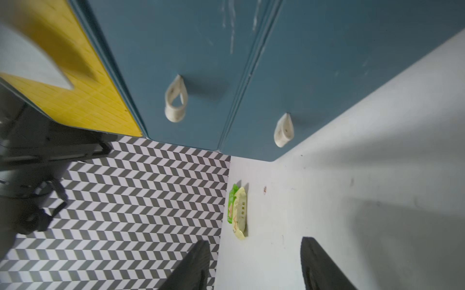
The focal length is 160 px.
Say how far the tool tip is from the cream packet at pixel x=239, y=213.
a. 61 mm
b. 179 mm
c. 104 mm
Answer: b
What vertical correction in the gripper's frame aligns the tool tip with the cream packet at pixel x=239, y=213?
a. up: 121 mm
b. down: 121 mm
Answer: b
